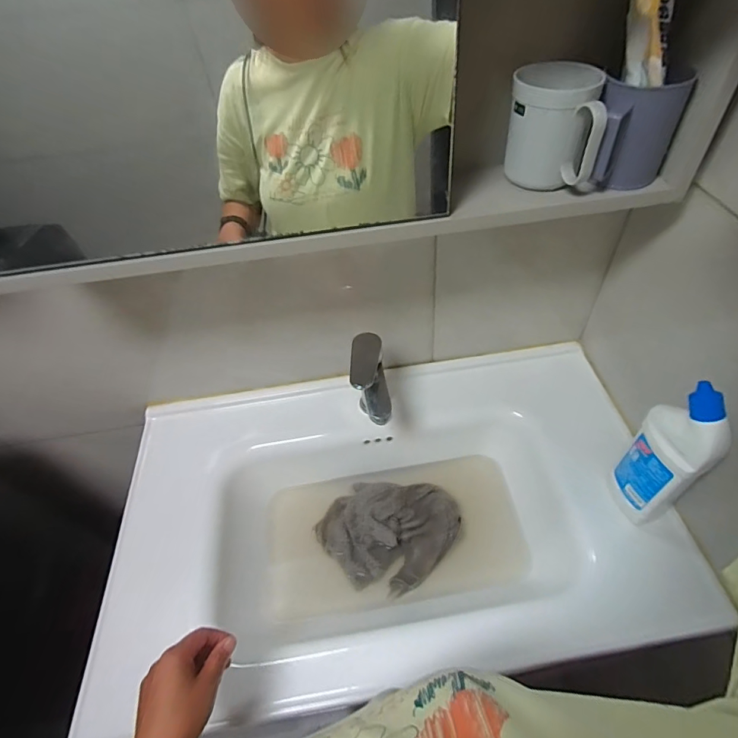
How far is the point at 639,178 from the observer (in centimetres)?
47.2

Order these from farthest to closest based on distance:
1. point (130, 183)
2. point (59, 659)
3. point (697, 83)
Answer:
point (130, 183), point (59, 659), point (697, 83)

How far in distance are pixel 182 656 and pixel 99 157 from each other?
1616 mm

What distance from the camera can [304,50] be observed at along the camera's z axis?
0.748m

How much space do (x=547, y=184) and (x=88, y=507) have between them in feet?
2.705

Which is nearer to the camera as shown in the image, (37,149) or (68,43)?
(68,43)

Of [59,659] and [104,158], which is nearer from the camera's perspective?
[59,659]

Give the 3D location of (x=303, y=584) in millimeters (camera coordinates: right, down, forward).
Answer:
(-92, 309, 639)

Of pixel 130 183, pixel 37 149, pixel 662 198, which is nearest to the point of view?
pixel 662 198

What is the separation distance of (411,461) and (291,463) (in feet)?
0.678

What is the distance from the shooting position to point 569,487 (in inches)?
24.73

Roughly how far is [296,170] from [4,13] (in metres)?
0.995

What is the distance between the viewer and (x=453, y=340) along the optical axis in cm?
80.6

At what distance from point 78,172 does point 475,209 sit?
1.557 m

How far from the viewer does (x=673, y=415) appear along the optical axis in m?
0.477

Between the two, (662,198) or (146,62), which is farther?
(146,62)

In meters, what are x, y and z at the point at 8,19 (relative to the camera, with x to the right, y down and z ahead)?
(-0.915, -0.891, 1.164)

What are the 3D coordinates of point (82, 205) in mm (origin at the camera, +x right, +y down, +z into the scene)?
(-984, -566, 1567)

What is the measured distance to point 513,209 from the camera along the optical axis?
1.564 feet

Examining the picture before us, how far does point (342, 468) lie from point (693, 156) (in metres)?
0.628

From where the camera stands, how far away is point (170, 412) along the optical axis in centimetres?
74.6

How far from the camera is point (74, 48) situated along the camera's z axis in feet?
4.169

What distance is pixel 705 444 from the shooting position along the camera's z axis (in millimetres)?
445
